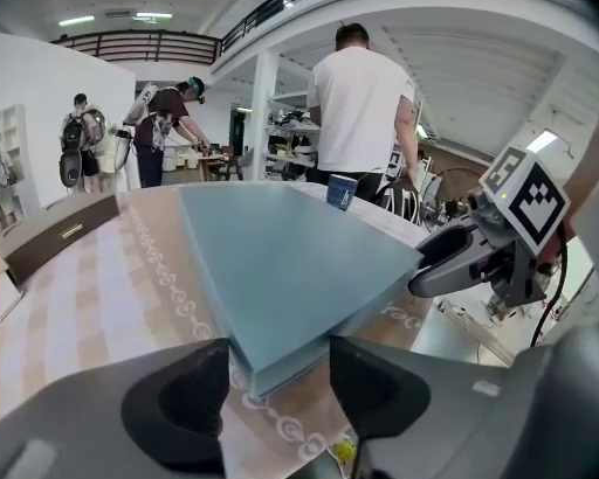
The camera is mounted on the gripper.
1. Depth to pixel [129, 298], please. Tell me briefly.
Roughly 13 cm.
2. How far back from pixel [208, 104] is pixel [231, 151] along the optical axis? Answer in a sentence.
My estimate is 130 cm.
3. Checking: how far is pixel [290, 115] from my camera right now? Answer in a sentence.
The camera is 213 cm from pixel [290, 115].
